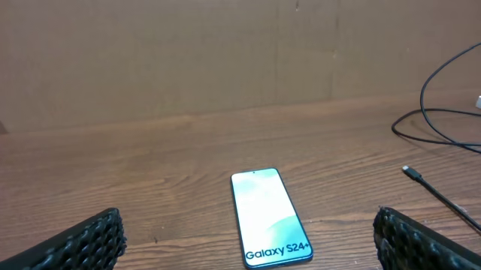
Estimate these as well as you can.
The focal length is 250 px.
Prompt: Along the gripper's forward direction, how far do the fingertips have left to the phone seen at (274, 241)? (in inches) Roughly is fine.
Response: Around 5 inches.

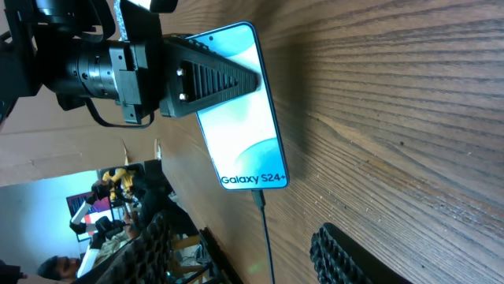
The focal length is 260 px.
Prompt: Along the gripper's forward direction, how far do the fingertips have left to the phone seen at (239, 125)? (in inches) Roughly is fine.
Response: Around 6 inches.

